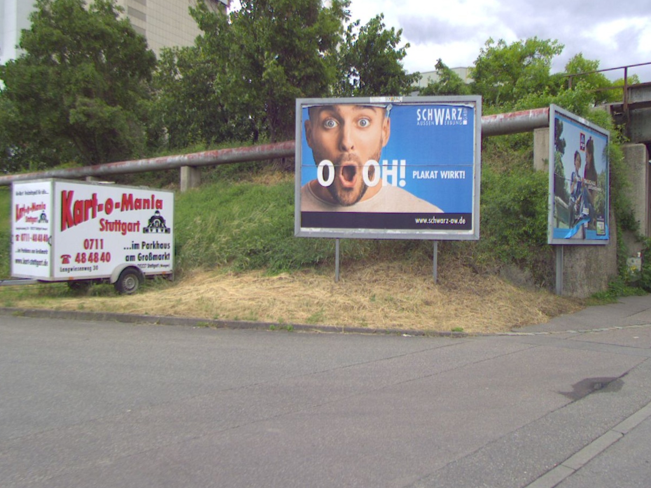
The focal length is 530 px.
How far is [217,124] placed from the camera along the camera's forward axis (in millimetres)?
35795

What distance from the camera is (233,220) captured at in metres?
13.7

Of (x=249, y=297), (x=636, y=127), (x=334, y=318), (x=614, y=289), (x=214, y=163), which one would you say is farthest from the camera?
(x=214, y=163)

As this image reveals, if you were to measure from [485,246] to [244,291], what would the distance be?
5.39 metres

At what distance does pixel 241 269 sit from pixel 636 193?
468 inches

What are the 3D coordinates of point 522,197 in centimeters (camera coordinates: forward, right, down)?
(1221, 448, -102)

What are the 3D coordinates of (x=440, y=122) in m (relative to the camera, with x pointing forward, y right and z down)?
(10.88, 2.35, -2.38)

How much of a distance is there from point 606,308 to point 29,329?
10.8 metres

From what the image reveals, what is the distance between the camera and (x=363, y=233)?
36.6 feet

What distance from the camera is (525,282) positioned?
1158cm

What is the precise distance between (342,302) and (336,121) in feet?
12.7

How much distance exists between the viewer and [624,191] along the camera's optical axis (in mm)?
14003

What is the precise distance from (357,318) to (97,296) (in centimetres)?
554

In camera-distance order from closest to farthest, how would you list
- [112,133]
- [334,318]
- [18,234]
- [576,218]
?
[334,318], [18,234], [576,218], [112,133]

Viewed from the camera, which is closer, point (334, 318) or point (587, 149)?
point (334, 318)

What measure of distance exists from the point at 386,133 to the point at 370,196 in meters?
1.29

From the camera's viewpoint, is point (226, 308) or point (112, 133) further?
point (112, 133)

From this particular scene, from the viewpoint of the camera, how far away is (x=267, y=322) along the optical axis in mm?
8491

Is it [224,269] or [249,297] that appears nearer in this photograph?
[249,297]

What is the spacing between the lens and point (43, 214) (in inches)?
408

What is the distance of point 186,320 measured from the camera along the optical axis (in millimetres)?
8612

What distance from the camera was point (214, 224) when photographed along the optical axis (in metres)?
14.9

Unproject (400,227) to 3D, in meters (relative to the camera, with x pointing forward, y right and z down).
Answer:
(11.04, 1.56, -0.34)
